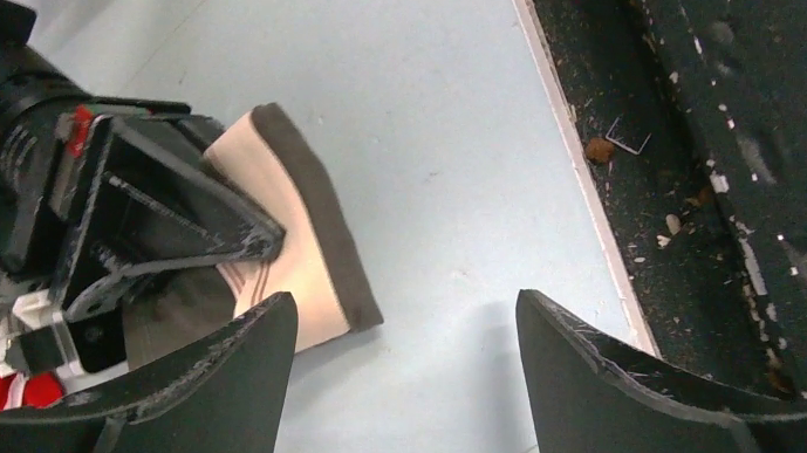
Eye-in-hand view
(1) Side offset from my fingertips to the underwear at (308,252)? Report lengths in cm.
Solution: left: 3.6 centimetres
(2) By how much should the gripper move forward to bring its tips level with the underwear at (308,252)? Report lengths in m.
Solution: around 0.035 metres
